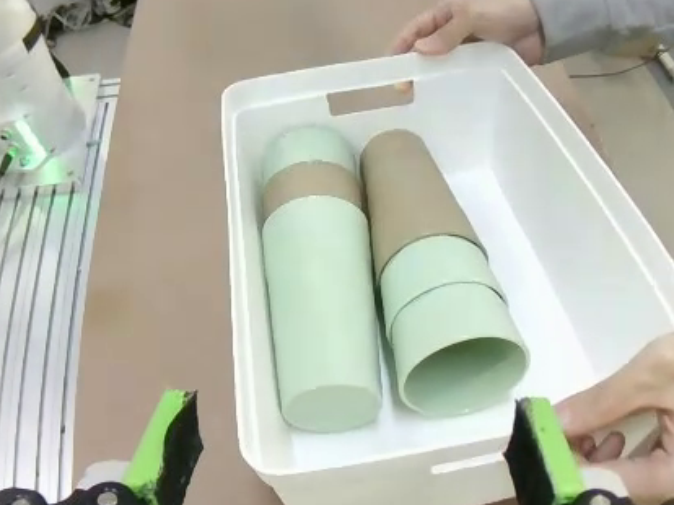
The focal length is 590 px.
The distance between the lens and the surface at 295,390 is 0.343 metres.
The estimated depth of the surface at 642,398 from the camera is 0.229 metres.
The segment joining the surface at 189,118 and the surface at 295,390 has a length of 0.447 metres.
